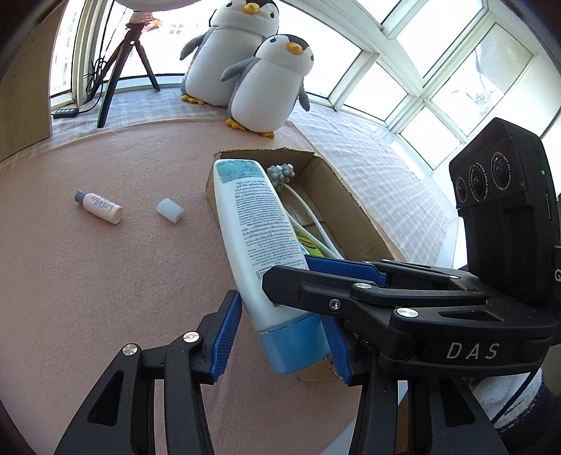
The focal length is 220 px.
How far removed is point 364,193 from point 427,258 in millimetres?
243

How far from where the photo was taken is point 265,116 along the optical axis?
35.2cm

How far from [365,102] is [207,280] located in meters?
1.205

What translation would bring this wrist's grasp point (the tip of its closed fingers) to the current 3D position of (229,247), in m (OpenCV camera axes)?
(-0.031, -0.030, -0.007)

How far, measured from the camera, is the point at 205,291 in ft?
0.654

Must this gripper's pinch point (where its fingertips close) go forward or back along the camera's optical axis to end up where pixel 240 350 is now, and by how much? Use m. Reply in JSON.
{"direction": "forward", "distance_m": 0.052}

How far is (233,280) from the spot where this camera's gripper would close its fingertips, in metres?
0.103

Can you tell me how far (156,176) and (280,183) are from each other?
0.561ft

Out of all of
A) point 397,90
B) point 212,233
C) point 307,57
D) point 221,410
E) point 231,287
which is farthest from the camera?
point 397,90

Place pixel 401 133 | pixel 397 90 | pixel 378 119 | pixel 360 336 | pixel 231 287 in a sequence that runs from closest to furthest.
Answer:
1. pixel 360 336
2. pixel 231 287
3. pixel 397 90
4. pixel 378 119
5. pixel 401 133

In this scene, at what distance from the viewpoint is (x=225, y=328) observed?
0.287ft

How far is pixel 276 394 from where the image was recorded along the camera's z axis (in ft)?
0.559

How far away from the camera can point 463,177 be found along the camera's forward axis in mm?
102

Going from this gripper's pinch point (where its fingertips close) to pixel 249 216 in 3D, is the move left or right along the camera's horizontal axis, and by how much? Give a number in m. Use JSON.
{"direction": "left", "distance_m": 0.019}

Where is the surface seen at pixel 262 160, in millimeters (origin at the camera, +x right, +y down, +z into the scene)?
(-26, -101, 265)

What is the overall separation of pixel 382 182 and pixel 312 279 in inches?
22.40

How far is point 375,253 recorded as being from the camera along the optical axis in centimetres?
27.7

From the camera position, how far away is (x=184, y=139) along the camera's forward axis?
0.298 m

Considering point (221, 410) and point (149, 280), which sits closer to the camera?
point (221, 410)

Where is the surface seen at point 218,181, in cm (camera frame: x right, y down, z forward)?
(-4.2, -3.8, 13.5)

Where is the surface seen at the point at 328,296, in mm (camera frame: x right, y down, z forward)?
(19, 23, 84)

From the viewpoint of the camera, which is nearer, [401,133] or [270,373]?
[270,373]

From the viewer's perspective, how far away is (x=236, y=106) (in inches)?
13.25

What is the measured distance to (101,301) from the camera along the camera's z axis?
14.2 cm

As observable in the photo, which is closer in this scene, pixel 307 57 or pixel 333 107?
pixel 307 57

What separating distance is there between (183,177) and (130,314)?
186 mm

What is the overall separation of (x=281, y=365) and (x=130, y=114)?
45.0 cm
